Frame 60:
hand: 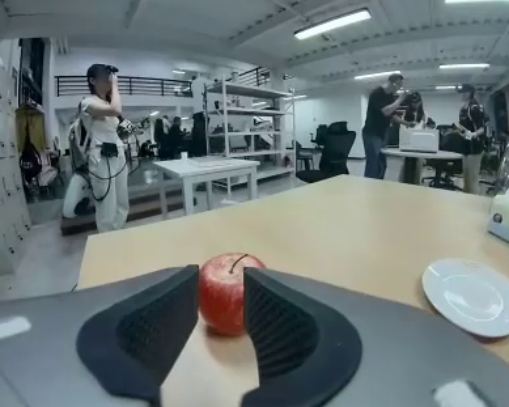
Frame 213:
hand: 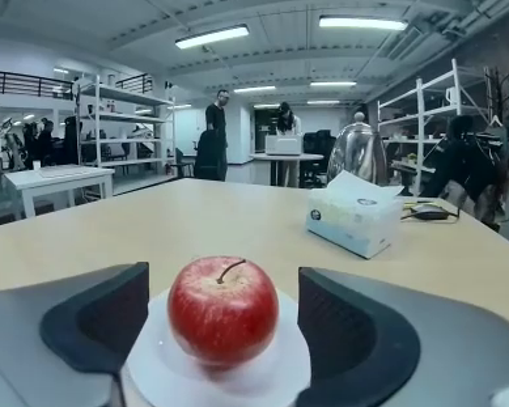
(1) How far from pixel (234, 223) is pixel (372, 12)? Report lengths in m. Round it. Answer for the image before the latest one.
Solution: 3.8 meters
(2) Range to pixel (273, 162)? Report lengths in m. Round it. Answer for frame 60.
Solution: 4.8 meters
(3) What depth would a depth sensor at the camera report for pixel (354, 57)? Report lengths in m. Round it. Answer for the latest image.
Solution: 3.1 meters
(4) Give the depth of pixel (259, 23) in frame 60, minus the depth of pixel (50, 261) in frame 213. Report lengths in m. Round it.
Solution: 2.2 meters
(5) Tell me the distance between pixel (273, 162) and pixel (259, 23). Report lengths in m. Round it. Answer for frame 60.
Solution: 3.1 meters
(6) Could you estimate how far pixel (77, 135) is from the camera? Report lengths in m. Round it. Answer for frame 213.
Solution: 2.2 meters
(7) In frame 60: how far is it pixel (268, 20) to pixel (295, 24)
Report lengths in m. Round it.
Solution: 0.5 meters
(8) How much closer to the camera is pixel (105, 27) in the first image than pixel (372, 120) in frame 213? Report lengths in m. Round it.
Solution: 2.8 meters
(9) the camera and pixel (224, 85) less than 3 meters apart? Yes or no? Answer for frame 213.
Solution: no
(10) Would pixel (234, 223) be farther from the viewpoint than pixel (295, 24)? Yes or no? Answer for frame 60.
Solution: no
